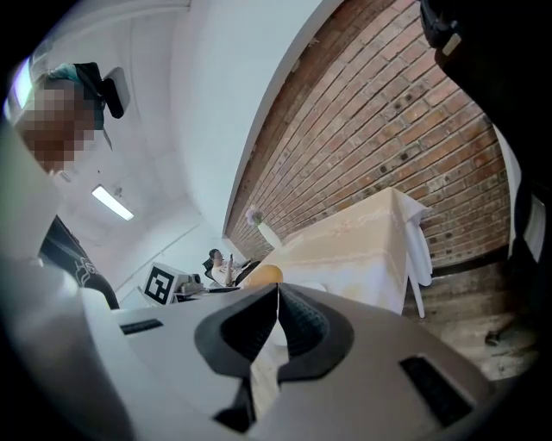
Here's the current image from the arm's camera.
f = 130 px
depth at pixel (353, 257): 27.4 cm
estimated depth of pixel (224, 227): 260.4 cm
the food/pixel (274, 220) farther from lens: pixel (274, 220)
